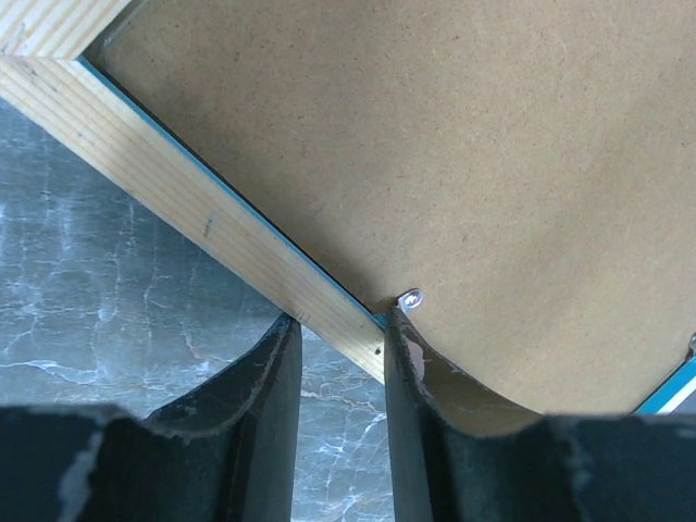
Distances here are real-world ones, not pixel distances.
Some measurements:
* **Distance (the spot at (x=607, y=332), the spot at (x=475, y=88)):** 0.15 m
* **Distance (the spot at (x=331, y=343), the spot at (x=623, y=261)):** 0.14 m
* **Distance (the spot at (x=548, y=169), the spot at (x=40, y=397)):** 0.18 m
